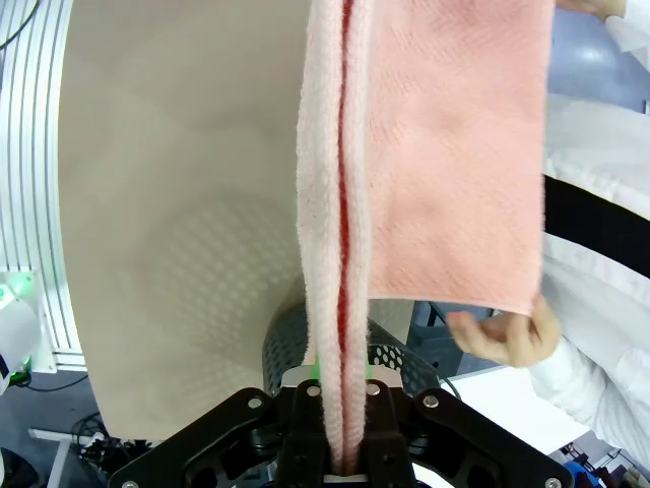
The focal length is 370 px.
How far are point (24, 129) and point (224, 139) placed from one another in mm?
420

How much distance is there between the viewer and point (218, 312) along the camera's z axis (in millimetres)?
561

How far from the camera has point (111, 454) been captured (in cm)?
144.5

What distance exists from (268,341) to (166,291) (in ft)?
0.597

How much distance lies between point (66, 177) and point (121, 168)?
0.090 meters

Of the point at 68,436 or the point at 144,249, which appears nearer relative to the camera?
the point at 144,249

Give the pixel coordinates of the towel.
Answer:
(447,153)

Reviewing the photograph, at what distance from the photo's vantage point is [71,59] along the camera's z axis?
377 millimetres

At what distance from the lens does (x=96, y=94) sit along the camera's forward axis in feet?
1.339

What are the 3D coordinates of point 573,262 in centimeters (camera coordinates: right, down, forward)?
(30.8, 1.7, 38.7)

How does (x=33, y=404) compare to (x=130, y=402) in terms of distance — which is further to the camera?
(x=33, y=404)

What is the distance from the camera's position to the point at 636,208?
296mm

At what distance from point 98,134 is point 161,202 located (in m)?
0.139

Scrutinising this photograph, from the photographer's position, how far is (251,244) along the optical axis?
0.542 meters

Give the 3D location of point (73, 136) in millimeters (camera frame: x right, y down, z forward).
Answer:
(-357, -159, 415)

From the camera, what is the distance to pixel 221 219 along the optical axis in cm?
51.8

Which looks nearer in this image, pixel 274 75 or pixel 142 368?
pixel 274 75

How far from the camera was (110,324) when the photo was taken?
51.2 cm
